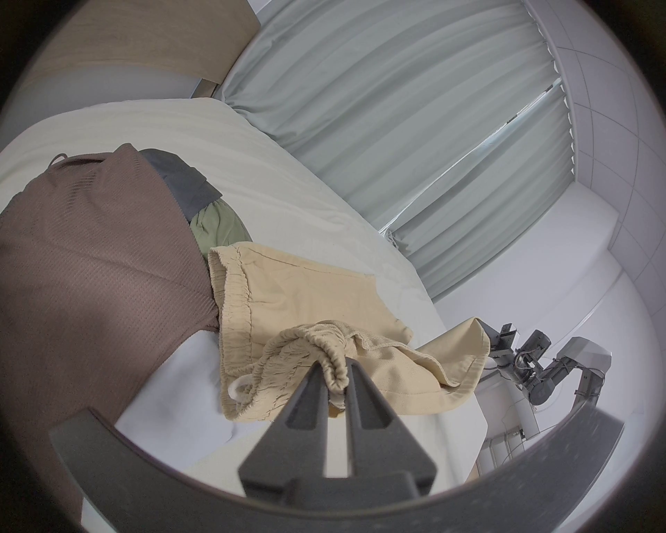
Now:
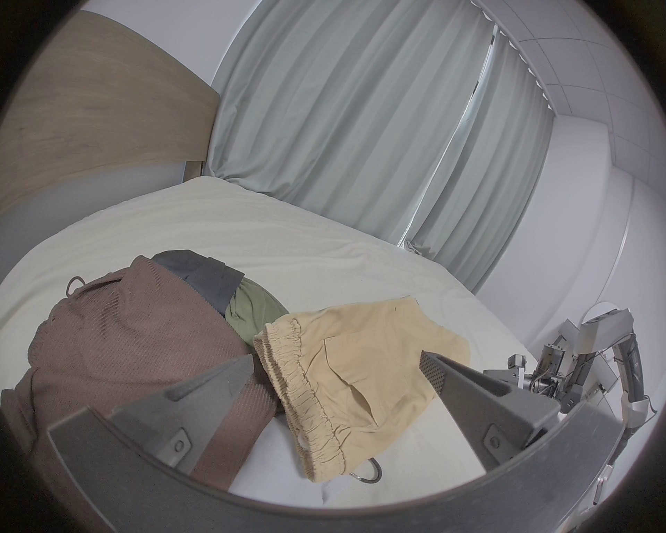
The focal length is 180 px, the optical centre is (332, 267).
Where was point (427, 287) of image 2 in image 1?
[392, 277]
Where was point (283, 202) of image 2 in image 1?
[284, 150]
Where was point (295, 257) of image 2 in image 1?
[276, 200]
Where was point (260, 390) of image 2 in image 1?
[200, 298]
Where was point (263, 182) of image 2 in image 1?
[271, 123]
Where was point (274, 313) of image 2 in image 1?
[238, 237]
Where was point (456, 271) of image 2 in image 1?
[424, 275]
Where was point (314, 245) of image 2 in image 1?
[299, 198]
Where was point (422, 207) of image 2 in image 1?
[414, 204]
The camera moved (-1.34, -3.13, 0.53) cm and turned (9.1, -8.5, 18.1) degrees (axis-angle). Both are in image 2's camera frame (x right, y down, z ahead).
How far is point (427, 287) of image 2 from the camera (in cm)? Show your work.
In image 1: (392, 277)
Lens distortion: too large to triangulate
Depth by eye ≈ 74.7 cm
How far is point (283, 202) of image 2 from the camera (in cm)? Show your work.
In image 1: (284, 150)
Lens distortion: too large to triangulate
Depth by eye ≈ 101.0 cm
